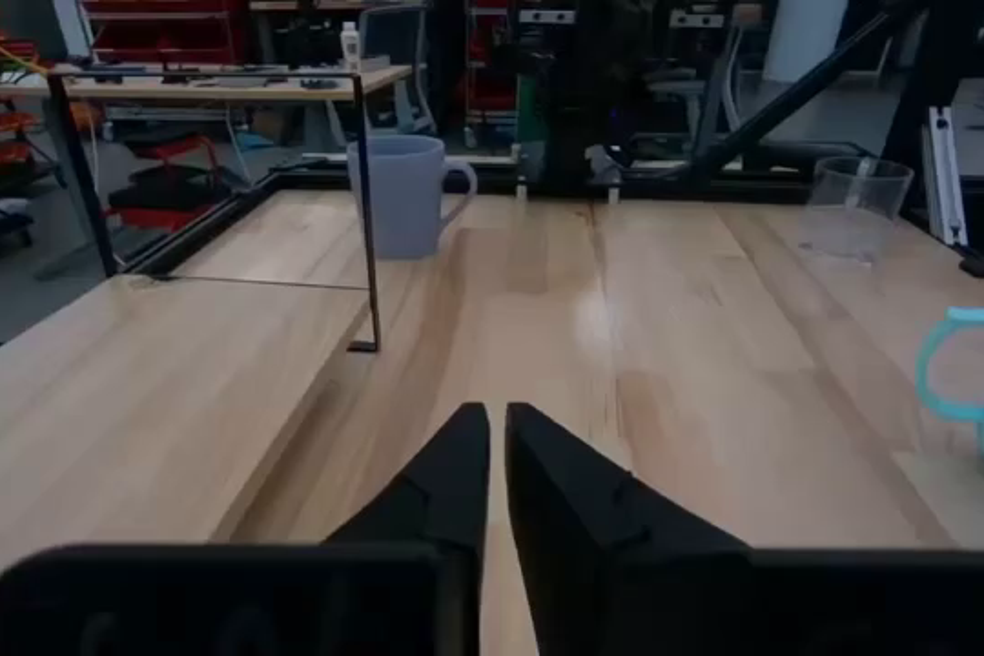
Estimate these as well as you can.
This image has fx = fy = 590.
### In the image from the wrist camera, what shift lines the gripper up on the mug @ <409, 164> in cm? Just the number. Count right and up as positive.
(-4.9, +1.9)

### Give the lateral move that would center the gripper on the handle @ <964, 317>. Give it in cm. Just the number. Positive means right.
+24.4

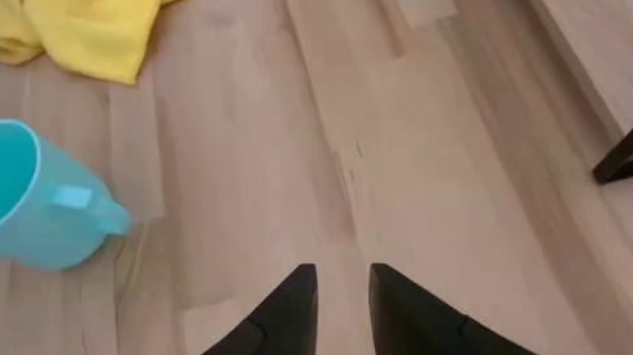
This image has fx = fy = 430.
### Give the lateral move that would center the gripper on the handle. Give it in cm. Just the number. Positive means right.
-15.3

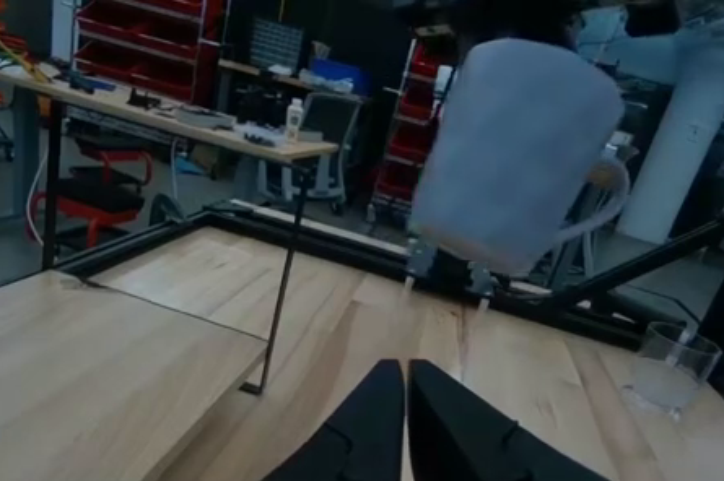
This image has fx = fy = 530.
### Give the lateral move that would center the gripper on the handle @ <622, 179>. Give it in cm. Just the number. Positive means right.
+12.2

